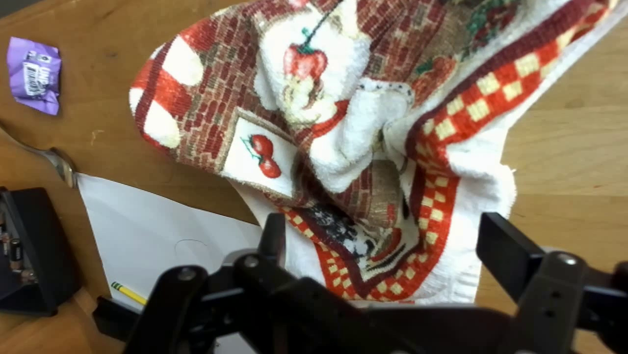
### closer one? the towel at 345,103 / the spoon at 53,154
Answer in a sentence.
The nearer to the camera, of the towel at 345,103 and the spoon at 53,154, is the towel.

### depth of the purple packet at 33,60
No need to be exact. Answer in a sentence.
From where the picture was taken, the purple packet at 33,60 is about 35 cm away.

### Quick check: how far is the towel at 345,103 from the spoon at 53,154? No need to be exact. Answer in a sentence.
Taking depth into account, the towel at 345,103 and the spoon at 53,154 are 38 cm apart.

